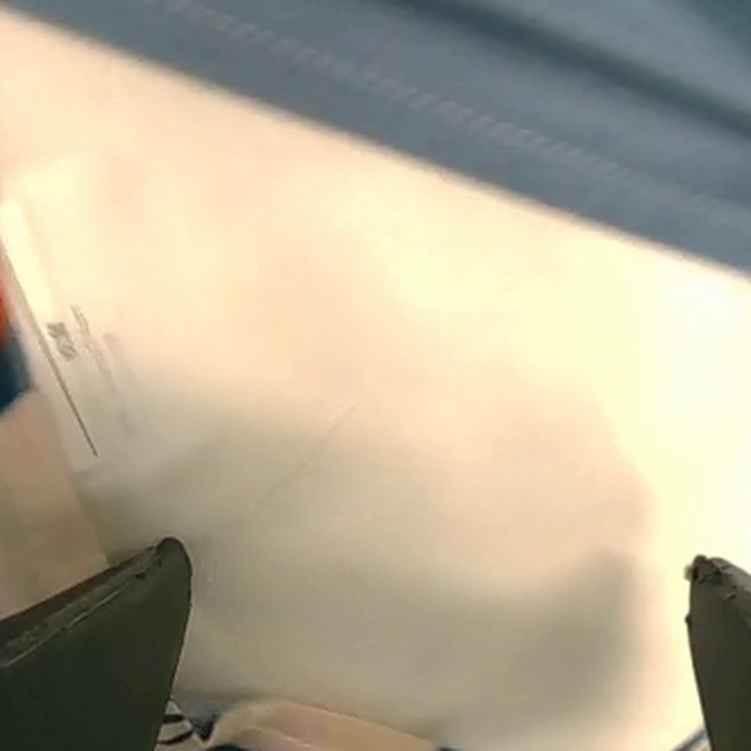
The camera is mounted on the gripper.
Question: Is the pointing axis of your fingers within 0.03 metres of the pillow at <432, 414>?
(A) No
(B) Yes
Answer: B

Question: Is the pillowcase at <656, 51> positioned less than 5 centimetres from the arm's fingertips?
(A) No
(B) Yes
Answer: A

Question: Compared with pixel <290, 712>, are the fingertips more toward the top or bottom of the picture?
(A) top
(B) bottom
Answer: A

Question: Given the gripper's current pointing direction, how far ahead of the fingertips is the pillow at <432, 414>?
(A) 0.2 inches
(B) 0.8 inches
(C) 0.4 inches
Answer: B

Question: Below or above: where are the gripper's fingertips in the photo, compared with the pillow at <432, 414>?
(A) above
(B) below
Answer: B

